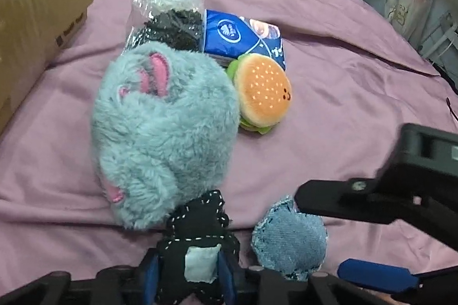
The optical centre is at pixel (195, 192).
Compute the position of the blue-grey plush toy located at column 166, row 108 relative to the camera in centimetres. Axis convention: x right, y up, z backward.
(-1.1, 3.5, -12.8)

